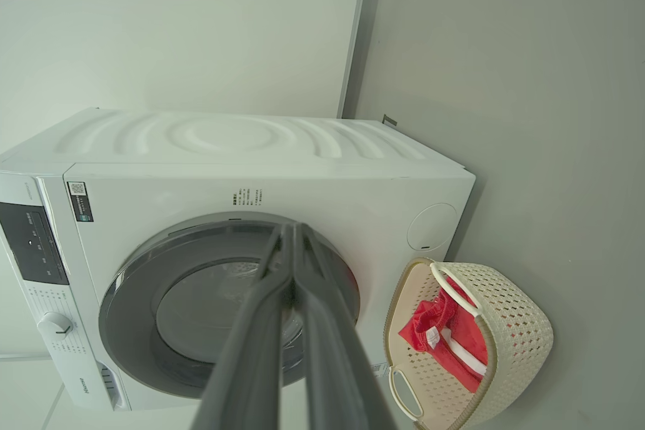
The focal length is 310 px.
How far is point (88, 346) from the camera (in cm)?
55.3
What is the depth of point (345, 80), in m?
0.978
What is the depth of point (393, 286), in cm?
60.8
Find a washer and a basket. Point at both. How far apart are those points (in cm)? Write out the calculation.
Washer: pixel (141, 199), depth ≈ 45.1 cm
Basket: pixel (510, 319), depth ≈ 41.0 cm
Offset across the image ≈ 54.5 cm
Depth offset = 45.1 - 41.0 = 4.1 cm
Total distance = √(offset across the image² + depth offset²) = √(54.5² + 4.1²) = 54.7 cm
